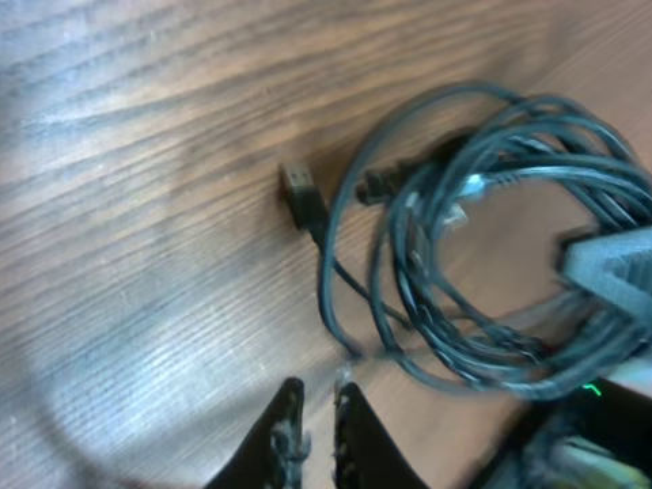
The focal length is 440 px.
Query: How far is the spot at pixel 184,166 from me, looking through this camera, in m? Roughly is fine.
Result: 0.17 m.
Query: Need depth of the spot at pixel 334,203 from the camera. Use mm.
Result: 215 mm.
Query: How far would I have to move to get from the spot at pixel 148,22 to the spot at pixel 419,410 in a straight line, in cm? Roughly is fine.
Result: 28 cm.
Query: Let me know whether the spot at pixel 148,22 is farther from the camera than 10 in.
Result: No.
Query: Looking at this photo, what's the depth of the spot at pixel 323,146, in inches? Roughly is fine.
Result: 8 in.
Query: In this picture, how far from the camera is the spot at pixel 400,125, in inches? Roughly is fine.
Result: 9 in.
